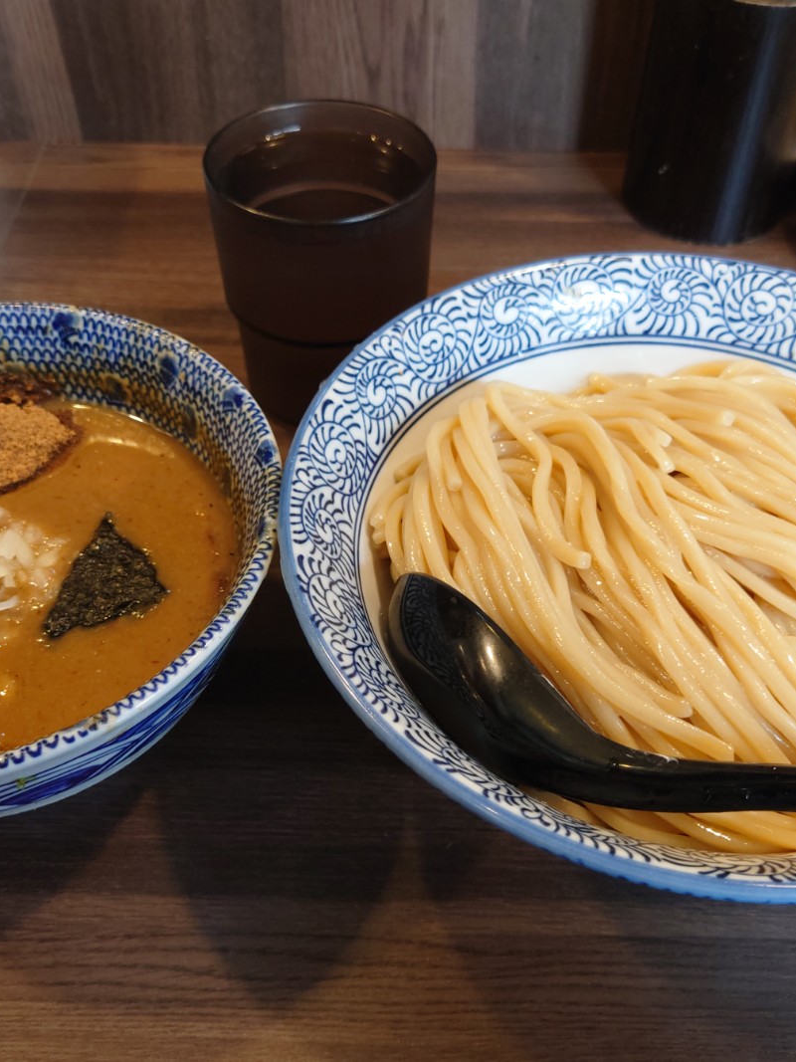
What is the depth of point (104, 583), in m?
0.29
